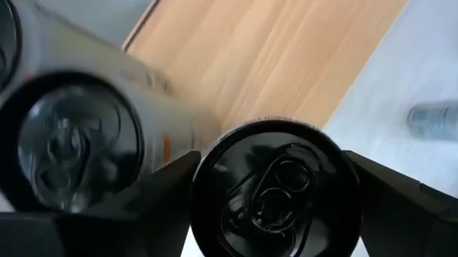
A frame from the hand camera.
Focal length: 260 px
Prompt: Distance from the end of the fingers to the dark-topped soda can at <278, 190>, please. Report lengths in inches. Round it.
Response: 1in

